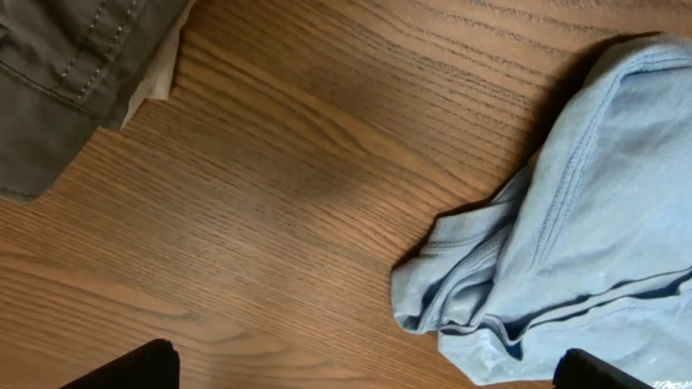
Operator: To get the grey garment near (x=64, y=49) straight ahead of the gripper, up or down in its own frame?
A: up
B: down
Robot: A
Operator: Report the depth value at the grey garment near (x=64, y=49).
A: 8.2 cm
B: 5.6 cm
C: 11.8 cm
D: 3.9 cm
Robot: C
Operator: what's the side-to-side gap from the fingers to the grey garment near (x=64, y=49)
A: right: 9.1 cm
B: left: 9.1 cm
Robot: B
